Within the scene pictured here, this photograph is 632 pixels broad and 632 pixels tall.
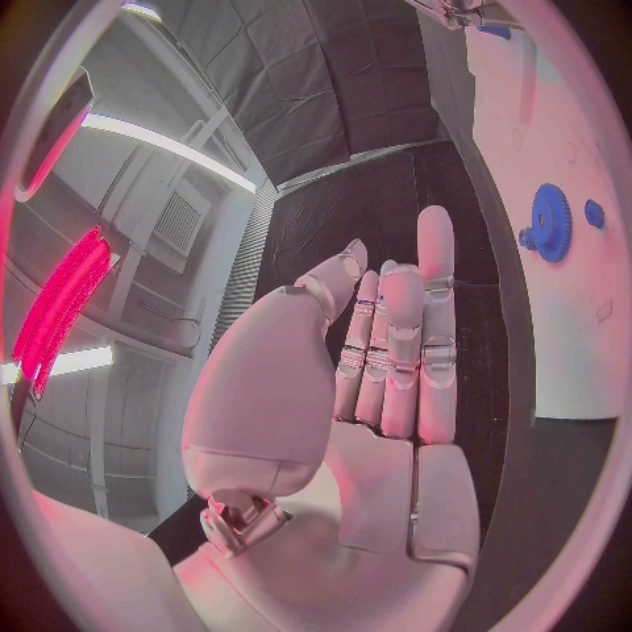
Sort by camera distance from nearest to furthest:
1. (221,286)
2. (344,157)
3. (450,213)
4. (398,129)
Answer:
(450,213)
(398,129)
(344,157)
(221,286)

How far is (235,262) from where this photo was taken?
1247mm

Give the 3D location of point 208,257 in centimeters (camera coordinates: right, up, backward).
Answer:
(-100.3, 43.1, -139.8)

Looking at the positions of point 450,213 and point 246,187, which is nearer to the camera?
point 450,213

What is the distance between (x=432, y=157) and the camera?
0.69 m

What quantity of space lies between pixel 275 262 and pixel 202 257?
35.96 inches

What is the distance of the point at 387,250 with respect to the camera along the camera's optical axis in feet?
2.26

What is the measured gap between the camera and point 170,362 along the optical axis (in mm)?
1171

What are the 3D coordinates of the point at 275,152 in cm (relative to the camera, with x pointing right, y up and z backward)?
(-30.7, 91.5, -102.0)

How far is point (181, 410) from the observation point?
42.19 inches

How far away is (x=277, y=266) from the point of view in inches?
39.09

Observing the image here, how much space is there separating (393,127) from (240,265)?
1.21m

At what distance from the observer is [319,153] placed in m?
0.98

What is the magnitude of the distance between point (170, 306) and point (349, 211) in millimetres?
1473

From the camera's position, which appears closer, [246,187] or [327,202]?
[327,202]

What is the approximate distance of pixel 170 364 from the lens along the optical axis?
1.19 meters

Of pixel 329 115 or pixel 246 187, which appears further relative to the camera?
pixel 246 187

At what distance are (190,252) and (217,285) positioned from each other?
416 millimetres

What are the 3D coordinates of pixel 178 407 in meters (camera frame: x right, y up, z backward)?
(-1.115, -0.568, -1.082)

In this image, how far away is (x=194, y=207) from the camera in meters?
1.29

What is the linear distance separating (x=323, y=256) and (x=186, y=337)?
124.3 cm

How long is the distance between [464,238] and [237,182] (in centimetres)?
168.5

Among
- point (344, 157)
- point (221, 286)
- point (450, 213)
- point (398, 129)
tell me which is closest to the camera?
point (450, 213)
